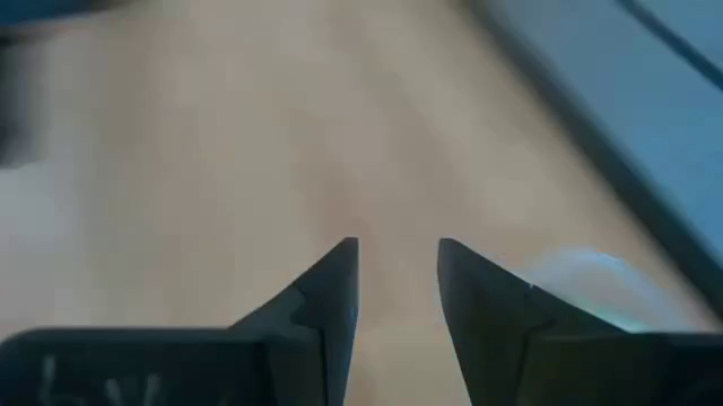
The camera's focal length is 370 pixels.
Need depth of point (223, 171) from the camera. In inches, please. 13.7 inches.
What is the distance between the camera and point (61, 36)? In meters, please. 0.452 meters.
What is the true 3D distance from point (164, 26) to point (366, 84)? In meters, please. 0.271 meters.
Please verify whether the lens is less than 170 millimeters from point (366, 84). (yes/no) No.
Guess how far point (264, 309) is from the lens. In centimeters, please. 6.5 centimeters.
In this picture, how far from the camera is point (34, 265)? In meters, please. 0.321 meters.
